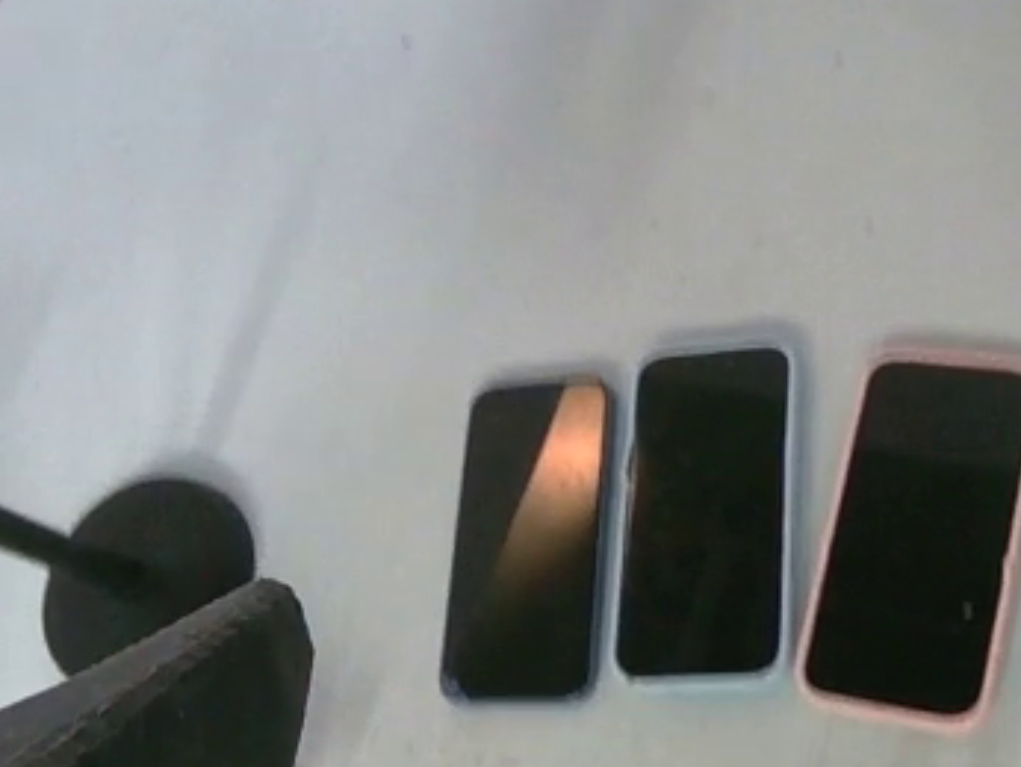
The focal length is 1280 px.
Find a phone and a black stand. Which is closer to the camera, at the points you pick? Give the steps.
Phone: at (910, 591), depth ~ 49.2 cm
Black stand: at (154, 553), depth ~ 60.4 cm
Compare the depths: 49.2 < 60.4
Closer to the camera: phone
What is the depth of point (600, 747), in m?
0.52
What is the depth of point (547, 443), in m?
0.57
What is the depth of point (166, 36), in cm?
77.0
